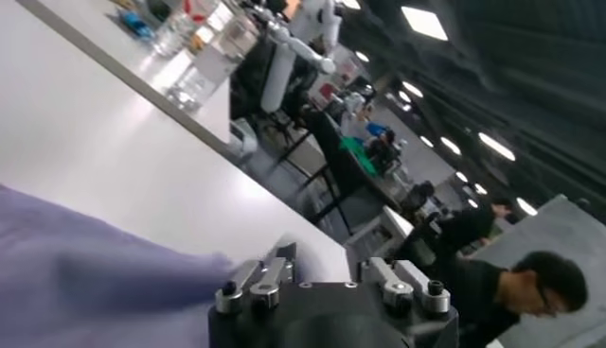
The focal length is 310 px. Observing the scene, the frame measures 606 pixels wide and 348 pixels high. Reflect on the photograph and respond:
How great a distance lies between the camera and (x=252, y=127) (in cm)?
364.1

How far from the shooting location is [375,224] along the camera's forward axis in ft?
6.578

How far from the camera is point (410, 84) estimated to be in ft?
23.942

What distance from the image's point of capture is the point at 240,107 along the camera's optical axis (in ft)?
7.928

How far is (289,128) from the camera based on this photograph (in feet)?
15.016

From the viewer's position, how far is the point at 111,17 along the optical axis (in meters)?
0.620

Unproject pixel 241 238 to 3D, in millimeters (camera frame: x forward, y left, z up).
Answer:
(455, 90, -87)

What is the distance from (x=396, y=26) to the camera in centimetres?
695.3

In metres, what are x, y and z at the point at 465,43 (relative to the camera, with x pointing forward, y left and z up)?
(5.660, -2.961, 2.468)

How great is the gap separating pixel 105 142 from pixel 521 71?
6141mm

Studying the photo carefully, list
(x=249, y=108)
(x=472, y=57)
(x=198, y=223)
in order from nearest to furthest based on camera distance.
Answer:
(x=198, y=223), (x=249, y=108), (x=472, y=57)

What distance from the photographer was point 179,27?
66.9cm

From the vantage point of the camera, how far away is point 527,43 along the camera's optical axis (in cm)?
449.3

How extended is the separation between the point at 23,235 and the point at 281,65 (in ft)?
6.831

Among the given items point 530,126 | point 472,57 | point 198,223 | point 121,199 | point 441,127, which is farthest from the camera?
point 441,127

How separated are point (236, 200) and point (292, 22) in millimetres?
1931

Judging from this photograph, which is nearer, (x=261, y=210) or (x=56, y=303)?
(x=56, y=303)

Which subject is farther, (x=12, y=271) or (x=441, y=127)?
(x=441, y=127)

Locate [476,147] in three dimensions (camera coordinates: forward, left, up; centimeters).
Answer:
(624.4, -348.7, 64.3)

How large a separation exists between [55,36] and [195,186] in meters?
0.283

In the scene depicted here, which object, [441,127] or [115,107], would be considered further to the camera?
[441,127]

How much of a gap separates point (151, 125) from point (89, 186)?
186mm

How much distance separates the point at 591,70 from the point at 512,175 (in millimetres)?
2389
